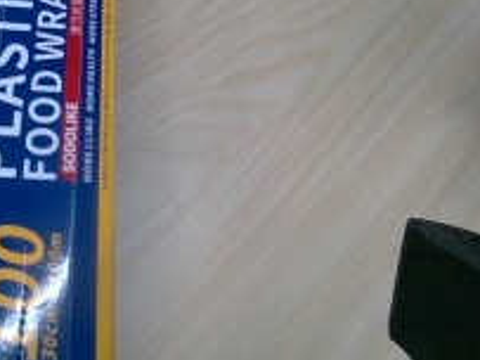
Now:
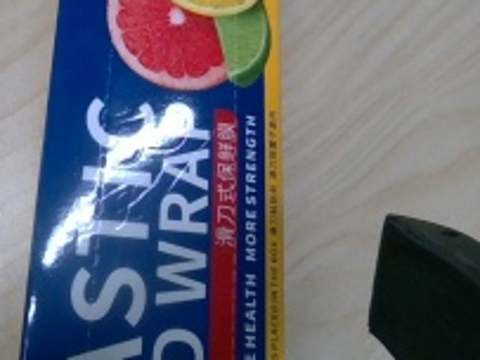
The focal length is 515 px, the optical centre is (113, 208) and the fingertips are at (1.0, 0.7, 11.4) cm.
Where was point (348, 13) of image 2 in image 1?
out of view
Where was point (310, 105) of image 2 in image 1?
[173, 28]
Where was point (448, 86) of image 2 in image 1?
[274, 17]
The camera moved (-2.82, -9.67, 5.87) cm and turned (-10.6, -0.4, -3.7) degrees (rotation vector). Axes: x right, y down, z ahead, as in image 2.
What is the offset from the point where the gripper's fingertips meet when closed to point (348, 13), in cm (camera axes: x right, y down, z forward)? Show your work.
Same point in image 1: out of view, so can't triangulate
Estimated depth ≈ 18.4 cm
Right of the camera ≈ 8.5 cm
Down from the camera ≈ -7.1 cm
Offset = (right, down, depth) - fingertips = (8.5, -7.1, 18.4) - (1.0, 0.7, 11.4) = (7.5, -7.8, 7.0) cm
Between the fingers? no
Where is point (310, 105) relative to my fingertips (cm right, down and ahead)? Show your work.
Same point in image 1: (173, 28)
Lens distortion: small
Without the rotation = (173, 28) rotated by (10.6, 0.4, 3.7) degrees = (198, -83)
Parallax in y = -83 - 105 = -188 px
Pixels from centre = -83 - 208 = -291 px
Depth = (focal length × move down - pixels from centre × move ahead) / parallax = (515 × (-9.67) - (-291) × 5.87) / (-188) = (-4980.05 - (-1708.17)) / (-188) = -3271.88 / (-188) = 17.4 cm
Right of the camera = (x - centre x) × depth / focal length = (310 - 113) × 17.4 / 515 = 6.7 cm
Down from the camera = (y - centre y) × depth / focal length = (105 - 208) × 17.4 / 515 = -3.5 cm
Offset = (right, down, depth) - fingertips = (6.7, -3.5, 17.4) - (1.0, 0.7, 11.4) = (5.7, -4.2, 6.0) cm
Between the fingers? no
